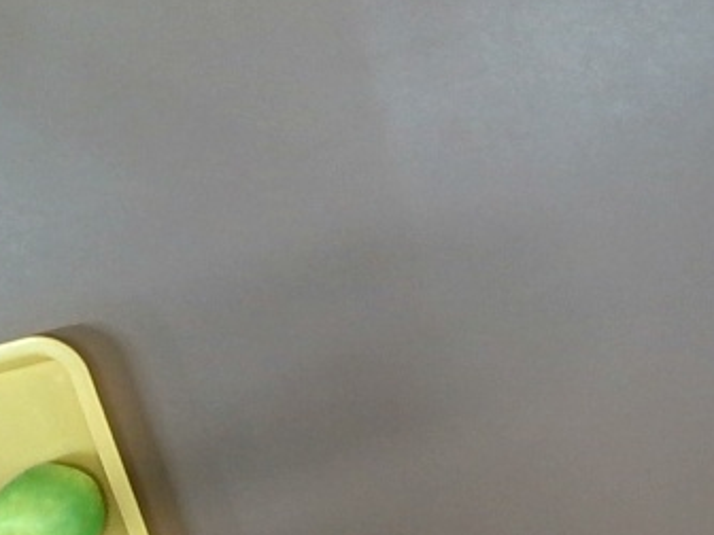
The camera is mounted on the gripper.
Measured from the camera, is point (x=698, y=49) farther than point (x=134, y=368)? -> no
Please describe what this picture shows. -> The picture shows a plain grey surface with the corner of a yellow tray at the lower left, holding a rounded green object.
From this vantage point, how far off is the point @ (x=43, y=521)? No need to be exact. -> 61 centimetres
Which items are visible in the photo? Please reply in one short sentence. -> A yellow tray and a rounded green object are visible on a grey surface.
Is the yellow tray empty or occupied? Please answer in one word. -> Occupied
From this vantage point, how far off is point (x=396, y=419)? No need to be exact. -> 64 centimetres
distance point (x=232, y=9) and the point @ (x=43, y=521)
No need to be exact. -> 39 centimetres
